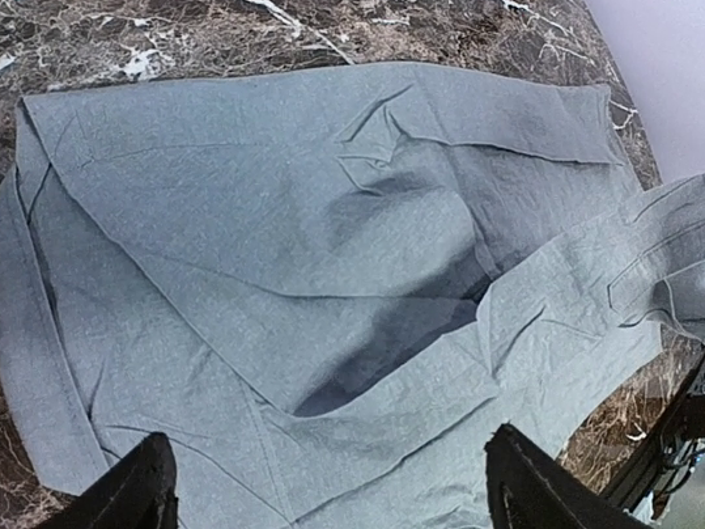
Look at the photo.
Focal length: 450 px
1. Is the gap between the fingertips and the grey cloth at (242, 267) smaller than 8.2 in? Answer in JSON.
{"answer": true}
